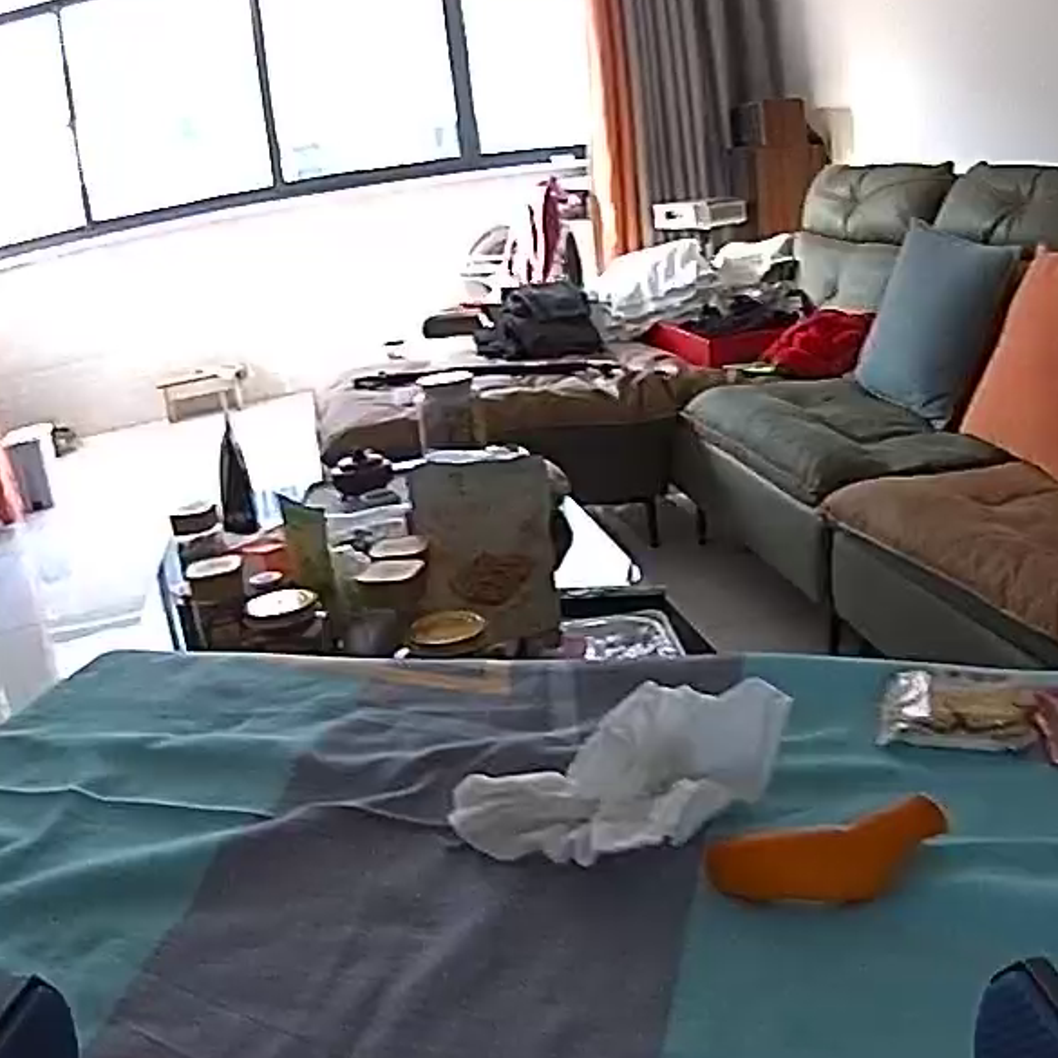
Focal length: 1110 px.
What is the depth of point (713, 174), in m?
3.670
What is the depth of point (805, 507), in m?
1.967
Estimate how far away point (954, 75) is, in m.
2.564
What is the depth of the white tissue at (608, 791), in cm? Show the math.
True size: about 12.2 cm
Opposite edges: (487, 854), (787, 698)
Size in pixels = sqrt((787 - 487)^2 + (854 - 698)^2) = 338 px
Distance = focal length * true size / size in pixels = 1110 * 12.2 / 338 = 40.1 cm
